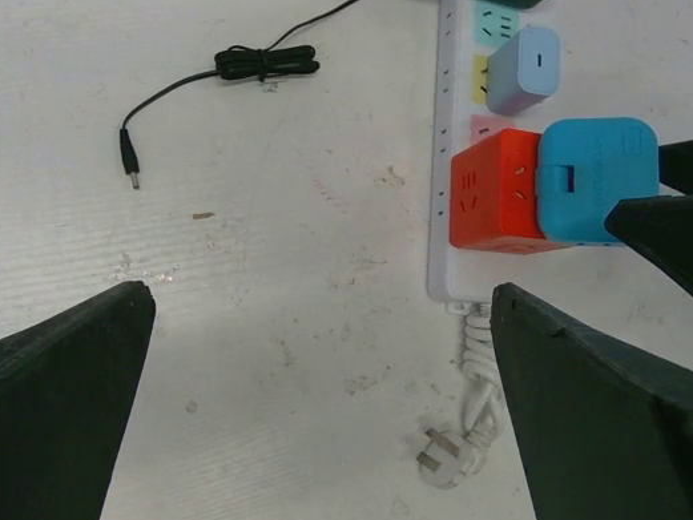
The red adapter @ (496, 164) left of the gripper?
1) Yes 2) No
2
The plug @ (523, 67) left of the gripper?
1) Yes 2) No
2
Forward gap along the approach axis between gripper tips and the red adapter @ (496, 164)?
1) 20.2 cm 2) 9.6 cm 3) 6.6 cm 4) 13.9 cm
4
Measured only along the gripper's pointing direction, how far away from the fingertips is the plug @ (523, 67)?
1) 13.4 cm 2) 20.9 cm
2
